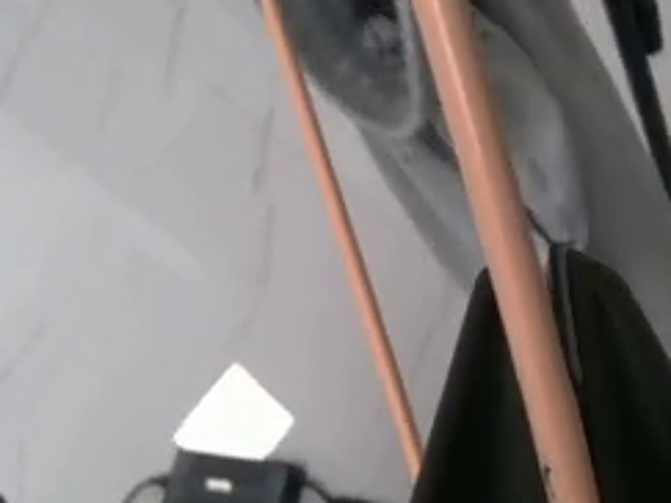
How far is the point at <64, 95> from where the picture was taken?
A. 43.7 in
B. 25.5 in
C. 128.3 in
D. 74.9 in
D
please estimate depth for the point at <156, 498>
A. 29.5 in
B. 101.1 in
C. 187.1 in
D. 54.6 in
D
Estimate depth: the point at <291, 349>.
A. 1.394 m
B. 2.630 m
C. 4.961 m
A
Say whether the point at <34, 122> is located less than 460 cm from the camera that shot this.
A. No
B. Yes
B
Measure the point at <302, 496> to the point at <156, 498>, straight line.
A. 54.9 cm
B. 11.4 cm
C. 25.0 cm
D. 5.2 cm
C
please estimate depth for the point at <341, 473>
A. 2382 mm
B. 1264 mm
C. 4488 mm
B
